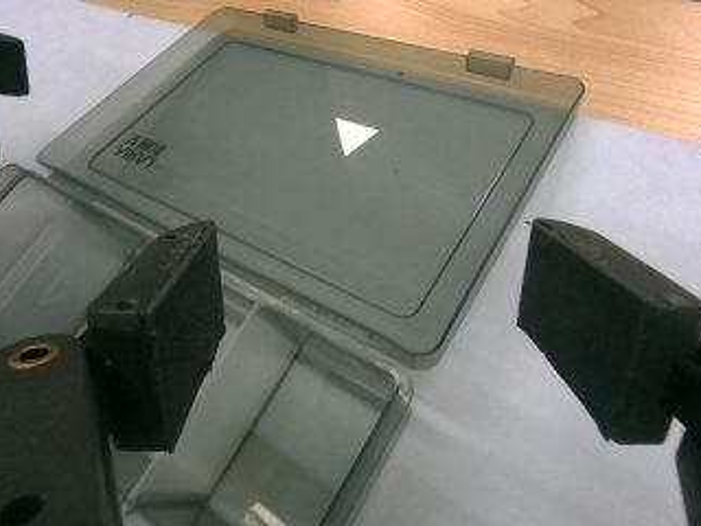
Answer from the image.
1. Would you say the surface at (88,75) sits under 40 centimetres away from the camera?
Yes.
2. Depth reading at the surface at (585,415) (centimetres)?
Approximately 14.7 centimetres.
3. How far does the camera sit from the surface at (450,134) (centimetres)?
Approximately 20.4 centimetres.
4. Could you estimate how far the surface at (610,316) is from the camera (centimetres)?
Approximately 7.8 centimetres.
5. Camera-to-surface at (314,500) range (centimetres)?
Approximately 15.3 centimetres.
6. What is the distance between the camera and the surface at (132,33) (centimetres)?
Approximately 29.7 centimetres.
